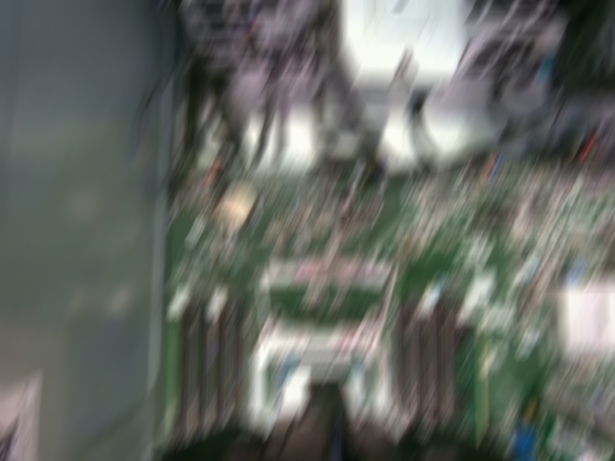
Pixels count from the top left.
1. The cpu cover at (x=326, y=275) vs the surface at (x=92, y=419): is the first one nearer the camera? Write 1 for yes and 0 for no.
0
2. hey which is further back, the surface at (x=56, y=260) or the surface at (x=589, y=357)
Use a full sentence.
Between the surface at (x=589, y=357) and the surface at (x=56, y=260), the one that lies farther from the camera is the surface at (x=589, y=357).
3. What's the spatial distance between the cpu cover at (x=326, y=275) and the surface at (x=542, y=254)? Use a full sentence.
The straight-line distance between the cpu cover at (x=326, y=275) and the surface at (x=542, y=254) is 13.0 centimetres.
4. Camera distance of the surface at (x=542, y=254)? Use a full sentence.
In camera coordinates, the surface at (x=542, y=254) has a depth of 22.6 centimetres.
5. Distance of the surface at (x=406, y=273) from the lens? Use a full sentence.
Seen from the camera, the surface at (x=406, y=273) lies at a depth of 22.4 centimetres.
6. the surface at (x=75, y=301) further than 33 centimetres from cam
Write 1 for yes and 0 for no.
0
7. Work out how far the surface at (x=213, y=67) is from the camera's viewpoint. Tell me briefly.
The surface at (x=213, y=67) sits 24.2 centimetres from the camera.
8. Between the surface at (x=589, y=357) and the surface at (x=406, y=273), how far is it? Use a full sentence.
The distance of the surface at (x=406, y=273) from the surface at (x=589, y=357) is about 11.6 centimetres.
